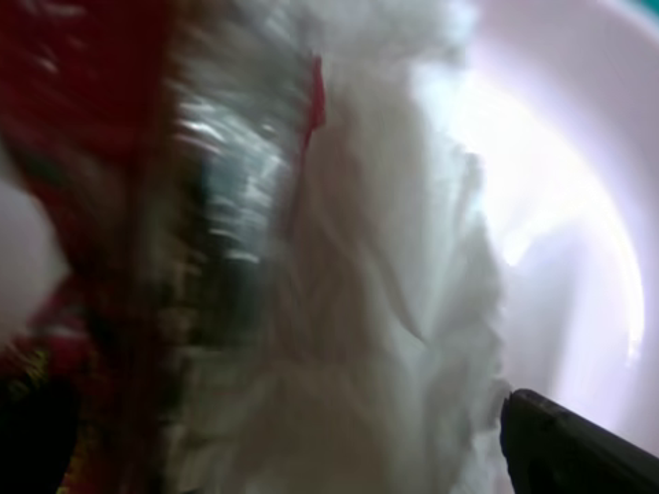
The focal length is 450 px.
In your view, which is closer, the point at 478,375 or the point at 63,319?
the point at 63,319

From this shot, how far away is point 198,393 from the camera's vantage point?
9.8cm

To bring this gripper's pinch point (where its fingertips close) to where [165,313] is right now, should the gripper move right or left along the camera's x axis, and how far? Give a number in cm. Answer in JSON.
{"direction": "left", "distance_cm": 2.6}

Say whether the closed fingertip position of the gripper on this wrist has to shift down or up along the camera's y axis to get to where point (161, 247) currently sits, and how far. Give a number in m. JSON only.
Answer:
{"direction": "up", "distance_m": 0.034}

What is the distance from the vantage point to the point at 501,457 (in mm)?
123

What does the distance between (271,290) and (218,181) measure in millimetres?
27

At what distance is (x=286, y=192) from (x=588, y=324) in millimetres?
82

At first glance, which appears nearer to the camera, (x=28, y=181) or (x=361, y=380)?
(x=28, y=181)

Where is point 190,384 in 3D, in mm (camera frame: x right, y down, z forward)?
(-31, 31, 97)

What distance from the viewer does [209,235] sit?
0.10m

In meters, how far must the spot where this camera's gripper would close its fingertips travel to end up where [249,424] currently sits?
0.01

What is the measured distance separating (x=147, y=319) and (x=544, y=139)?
0.10 metres

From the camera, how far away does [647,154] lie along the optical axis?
0.10 metres

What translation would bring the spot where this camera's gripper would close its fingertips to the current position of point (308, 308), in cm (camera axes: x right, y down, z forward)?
(0.4, -2.0, 1.2)

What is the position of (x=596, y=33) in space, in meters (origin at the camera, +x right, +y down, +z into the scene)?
(0.052, -0.042, 0.091)

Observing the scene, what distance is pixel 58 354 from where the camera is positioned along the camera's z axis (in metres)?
0.09

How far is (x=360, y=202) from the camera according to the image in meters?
0.11

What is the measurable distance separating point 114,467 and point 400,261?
7.8 cm

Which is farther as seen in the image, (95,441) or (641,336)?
(641,336)

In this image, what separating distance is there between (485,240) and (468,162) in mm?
19

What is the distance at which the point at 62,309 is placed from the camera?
9.0cm

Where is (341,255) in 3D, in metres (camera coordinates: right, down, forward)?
(0.003, 0.002, 0.107)

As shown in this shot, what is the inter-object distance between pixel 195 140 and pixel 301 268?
0.04 m

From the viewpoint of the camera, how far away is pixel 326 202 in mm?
106

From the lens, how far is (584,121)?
0.10 m
